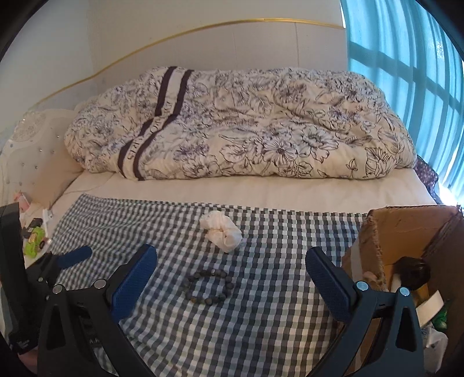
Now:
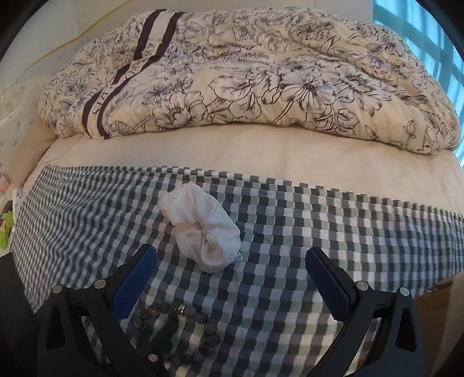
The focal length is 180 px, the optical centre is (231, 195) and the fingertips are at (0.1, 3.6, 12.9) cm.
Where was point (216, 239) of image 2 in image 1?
[230, 234]
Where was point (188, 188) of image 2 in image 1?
[215, 212]
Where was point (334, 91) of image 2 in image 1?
[297, 150]
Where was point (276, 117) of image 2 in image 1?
[261, 171]
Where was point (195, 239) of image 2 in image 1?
[220, 236]
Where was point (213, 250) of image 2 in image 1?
[229, 239]
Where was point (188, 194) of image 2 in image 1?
[216, 215]
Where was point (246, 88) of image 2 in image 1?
[243, 154]
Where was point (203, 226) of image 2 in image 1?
[224, 229]
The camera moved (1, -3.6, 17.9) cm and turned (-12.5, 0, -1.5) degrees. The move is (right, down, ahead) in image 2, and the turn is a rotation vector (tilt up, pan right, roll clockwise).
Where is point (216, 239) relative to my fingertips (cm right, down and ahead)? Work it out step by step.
Same point in image 1: (230, 234)
Lens distortion: small
Without the rotation = (230, 234) rotated by (12.5, 0, 1.5) degrees = (230, 194)
Parallax in y = 194 - 239 = -45 px
Pixels from centre = 194 - 195 = -1 px
Depth = (focal length · move down - pixels from centre · move ahead) / parallax = (180 · (-3.6) - (-1) · 17.9) / (-45) = (-648 - (-17.9)) / (-45) = -630.1 / (-45) = 14.0 cm
Right of the camera ≈ -1.2 cm
Down from the camera ≈ 3.6 cm
Offset = (right, down, depth) - fingertips = (-1.2, 3.6, 14.0) - (0.1, 3.6, 12.9) = (-1.3, 0.0, 1.1) cm
Would closing now pinch that exact spot? maybe
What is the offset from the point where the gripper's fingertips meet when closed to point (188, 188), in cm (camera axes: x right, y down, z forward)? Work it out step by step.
Same point in image 1: (215, 212)
Lens distortion: small
Without the rotation = (215, 212) rotated by (12.5, 0, 1.5) degrees = (215, 172)
Parallax in x = 215 - 188 = 27 px
Pixels from centre = 215 - 231 = -16 px
Depth = (focal length · move right - pixels from centre · move ahead) / parallax = (180 · 1 - (-16) · 17.9) / 27 = (180 - (-286.4)) / 27 = 466.4 / 27 = 17.3 cm
Right of the camera ≈ -4.3 cm
Down from the camera ≈ -0.7 cm
Offset = (right, down, depth) - fingertips = (-4.3, -0.7, 17.3) - (0.1, 3.6, 12.9) = (-4.4, -4.3, 4.4) cm
Would closing now pinch that exact spot? no
